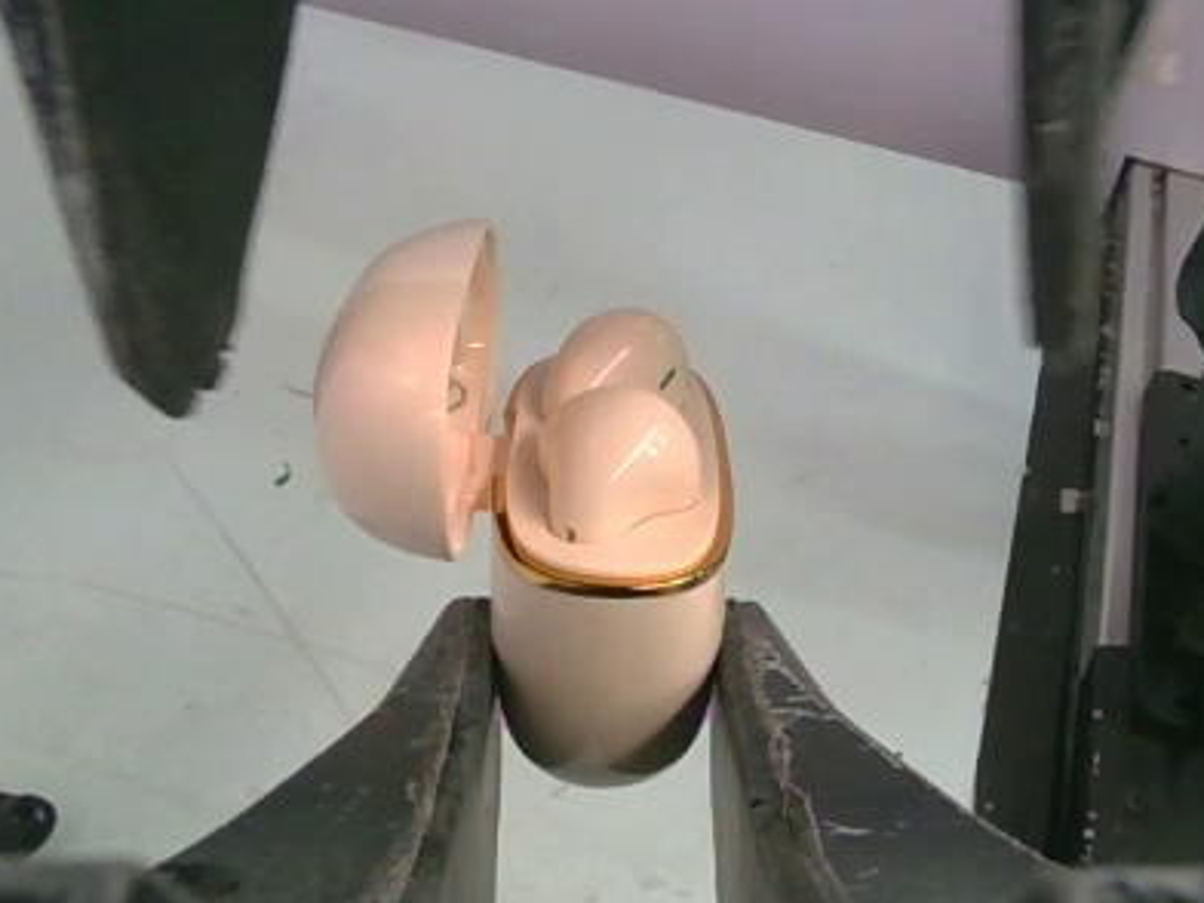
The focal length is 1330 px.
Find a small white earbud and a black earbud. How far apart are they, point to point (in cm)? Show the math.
Small white earbud: pixel (618, 449), depth ~ 11.4 cm
Black earbud: pixel (23, 815), depth ~ 34.8 cm
Difference across the image ~ 18.7 cm
Depth difference = 34.8 - 11.4 = 23.4 cm
Total distance = sqrt(difference across the image**2 + depth difference**2) = sqrt(18.7**2 + 23.4**2) = 30.0 cm
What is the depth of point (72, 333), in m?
0.513
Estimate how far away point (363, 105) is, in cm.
68.0
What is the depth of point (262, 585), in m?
0.426
